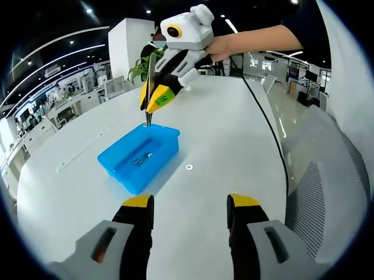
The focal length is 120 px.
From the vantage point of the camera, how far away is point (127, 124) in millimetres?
438

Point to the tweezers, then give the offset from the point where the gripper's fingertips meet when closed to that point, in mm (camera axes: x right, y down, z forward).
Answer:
[150, 88], offset (-65, -142, 60)

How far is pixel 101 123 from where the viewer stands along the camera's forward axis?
0.474 meters

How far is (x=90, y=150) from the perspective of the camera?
31.3cm

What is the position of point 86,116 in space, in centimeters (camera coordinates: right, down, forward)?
(-71.0, -16.5, 61.5)

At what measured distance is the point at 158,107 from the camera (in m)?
0.182

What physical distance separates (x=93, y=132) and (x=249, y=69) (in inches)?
251.39

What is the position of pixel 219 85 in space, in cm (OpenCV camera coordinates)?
(25.8, -47.4, 96.9)

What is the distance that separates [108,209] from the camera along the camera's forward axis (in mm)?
167

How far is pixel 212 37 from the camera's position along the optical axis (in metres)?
0.159

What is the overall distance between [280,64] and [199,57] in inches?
254.27

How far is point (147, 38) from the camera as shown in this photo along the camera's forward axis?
7.899ft

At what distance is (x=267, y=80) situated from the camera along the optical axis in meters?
1.022

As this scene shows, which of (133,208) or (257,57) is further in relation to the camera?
(257,57)

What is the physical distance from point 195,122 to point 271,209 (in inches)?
13.27

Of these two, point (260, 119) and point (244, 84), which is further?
point (244, 84)

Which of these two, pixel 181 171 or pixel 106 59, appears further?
pixel 106 59

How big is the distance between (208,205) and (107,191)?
0.666 feet
